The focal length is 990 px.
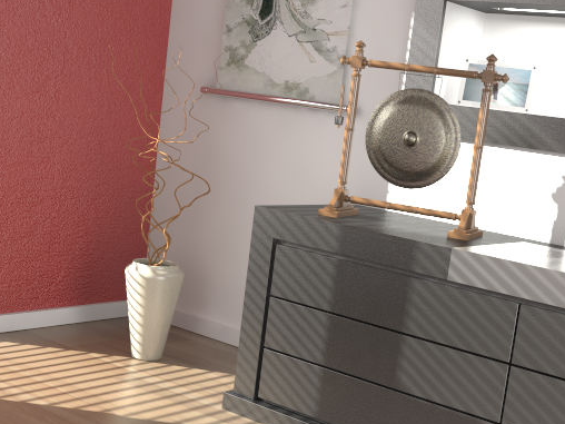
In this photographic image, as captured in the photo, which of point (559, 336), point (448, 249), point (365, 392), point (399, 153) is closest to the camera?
point (559, 336)

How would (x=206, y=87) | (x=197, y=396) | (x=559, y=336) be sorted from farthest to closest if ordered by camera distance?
(x=206, y=87)
(x=197, y=396)
(x=559, y=336)

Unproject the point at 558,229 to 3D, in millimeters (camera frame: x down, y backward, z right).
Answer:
(51, -2822, 800)

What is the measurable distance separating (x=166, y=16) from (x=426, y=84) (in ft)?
3.91

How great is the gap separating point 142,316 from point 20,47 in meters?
0.98

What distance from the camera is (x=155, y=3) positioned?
12.3ft

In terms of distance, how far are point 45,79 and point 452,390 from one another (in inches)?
71.6

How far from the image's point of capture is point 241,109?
3.59 m

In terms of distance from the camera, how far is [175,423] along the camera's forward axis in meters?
2.71

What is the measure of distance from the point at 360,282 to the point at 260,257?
35 centimetres

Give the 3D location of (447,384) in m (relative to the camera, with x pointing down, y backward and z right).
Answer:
(0.43, -2.42, 0.41)

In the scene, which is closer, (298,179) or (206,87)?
(298,179)

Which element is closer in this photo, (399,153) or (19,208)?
(399,153)

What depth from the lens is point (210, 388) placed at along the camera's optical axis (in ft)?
10.0

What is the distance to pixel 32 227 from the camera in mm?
3479

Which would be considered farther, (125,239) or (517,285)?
(125,239)

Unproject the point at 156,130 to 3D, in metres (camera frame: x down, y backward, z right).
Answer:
(-0.31, -3.85, -0.48)

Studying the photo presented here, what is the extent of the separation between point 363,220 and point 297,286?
26 cm

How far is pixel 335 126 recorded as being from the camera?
333 centimetres

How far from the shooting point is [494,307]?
2338mm

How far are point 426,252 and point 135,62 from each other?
5.51 feet

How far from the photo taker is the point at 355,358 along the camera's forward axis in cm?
260

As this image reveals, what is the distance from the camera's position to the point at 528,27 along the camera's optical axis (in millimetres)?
3145
